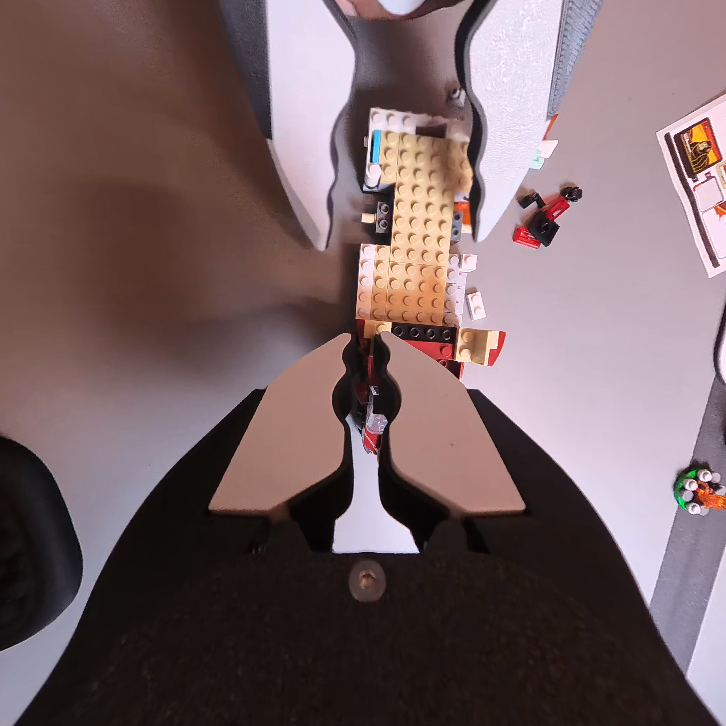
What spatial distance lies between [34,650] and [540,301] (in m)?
0.381

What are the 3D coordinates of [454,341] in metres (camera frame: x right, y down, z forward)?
(0.046, -0.011, 0.156)

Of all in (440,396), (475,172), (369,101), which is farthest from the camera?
(369,101)

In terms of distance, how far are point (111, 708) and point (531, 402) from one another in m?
0.218

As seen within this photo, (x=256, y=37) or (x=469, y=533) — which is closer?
(x=469, y=533)

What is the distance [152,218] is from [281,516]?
0.185m

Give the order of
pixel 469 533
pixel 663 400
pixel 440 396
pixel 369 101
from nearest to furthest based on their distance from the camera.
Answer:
pixel 469 533 → pixel 440 396 → pixel 369 101 → pixel 663 400

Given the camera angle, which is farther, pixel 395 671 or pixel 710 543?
pixel 710 543

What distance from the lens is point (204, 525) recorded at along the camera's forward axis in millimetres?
62

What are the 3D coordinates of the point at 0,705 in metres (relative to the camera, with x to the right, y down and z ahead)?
(-0.225, 0.212, 0.204)

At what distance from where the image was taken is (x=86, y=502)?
0.193 metres

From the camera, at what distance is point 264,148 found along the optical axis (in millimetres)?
175

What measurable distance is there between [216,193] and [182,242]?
0.033 metres

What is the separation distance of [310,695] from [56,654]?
0.927 feet

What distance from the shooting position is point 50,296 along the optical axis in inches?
6.95

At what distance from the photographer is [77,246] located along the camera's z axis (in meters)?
0.174

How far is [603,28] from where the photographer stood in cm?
17.8

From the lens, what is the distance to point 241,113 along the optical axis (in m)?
0.171

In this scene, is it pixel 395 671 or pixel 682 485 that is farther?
pixel 682 485

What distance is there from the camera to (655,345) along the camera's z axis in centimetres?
20.6

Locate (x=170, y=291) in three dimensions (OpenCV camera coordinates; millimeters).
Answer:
(-109, -41, 181)

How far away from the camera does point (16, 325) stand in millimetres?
177

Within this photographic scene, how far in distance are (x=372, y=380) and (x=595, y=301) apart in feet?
0.527
